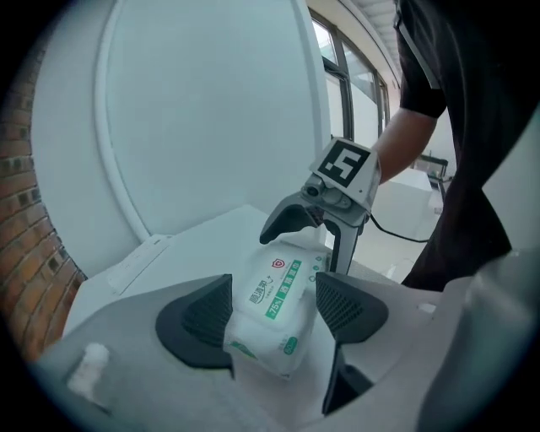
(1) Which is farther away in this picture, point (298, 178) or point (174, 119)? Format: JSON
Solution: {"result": "point (298, 178)"}
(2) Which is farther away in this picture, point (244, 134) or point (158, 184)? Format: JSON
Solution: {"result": "point (244, 134)"}
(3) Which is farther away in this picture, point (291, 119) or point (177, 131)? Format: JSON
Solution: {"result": "point (291, 119)"}
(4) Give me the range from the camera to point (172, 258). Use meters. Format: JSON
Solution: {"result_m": 0.278}
